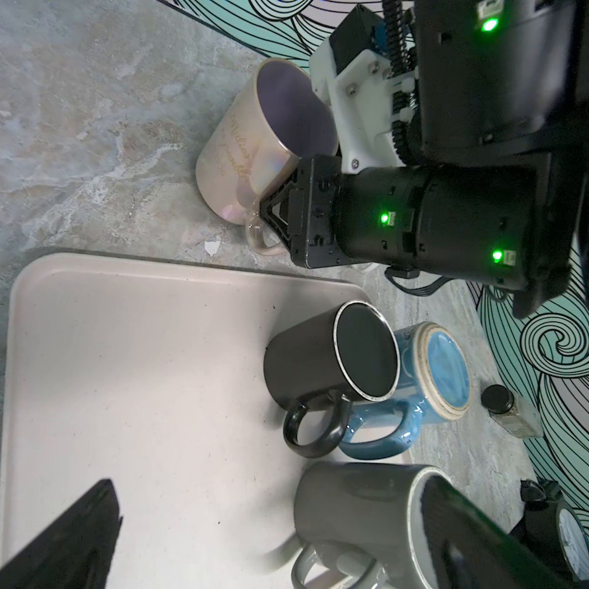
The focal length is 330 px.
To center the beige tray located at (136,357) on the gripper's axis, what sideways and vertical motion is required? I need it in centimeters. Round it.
Left by 10 centimeters, down by 7 centimeters.
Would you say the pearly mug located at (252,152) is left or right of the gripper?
Left.
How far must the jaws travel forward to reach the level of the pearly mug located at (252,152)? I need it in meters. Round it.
0.23 meters.
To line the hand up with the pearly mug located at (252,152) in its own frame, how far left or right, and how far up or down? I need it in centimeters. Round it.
Left by 1 centimeter, up by 7 centimeters.
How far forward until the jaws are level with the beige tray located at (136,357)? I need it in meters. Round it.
0.15 meters.
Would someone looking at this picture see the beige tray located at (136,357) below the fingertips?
No.
